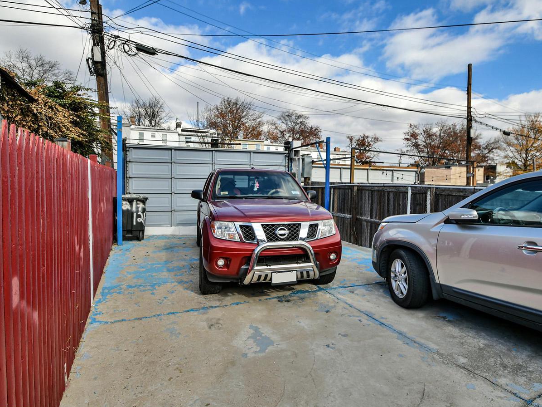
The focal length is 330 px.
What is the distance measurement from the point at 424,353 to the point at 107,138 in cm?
1151

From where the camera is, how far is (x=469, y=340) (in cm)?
322

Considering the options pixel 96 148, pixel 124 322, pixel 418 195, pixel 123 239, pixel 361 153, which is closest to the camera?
pixel 124 322

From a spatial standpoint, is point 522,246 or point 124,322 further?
point 124,322

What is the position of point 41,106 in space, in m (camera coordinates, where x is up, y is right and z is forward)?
(2.32, -5.45, 7.93)

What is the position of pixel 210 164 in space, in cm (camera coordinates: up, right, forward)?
(124, -190, 1043)

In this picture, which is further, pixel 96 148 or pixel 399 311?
pixel 96 148

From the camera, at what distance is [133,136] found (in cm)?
2712

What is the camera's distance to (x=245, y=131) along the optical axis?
33170 mm

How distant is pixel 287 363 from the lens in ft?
9.37

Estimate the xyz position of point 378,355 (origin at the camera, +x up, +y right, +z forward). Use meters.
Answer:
(-1.35, 0.96, 2.97)

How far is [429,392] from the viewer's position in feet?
8.04

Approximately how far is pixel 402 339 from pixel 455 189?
3465mm

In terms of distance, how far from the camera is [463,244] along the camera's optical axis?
129 inches

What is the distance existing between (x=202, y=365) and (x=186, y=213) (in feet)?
25.5

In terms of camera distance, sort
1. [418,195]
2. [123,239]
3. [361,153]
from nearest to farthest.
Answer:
[418,195]
[123,239]
[361,153]

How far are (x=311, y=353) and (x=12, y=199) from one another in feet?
8.29

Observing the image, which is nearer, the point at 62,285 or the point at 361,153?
the point at 62,285

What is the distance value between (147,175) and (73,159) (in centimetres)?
699

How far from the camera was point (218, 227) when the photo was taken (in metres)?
3.94

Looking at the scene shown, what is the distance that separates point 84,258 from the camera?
3644 millimetres

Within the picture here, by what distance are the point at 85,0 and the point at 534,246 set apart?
14.4 metres

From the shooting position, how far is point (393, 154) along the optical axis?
12.4 m
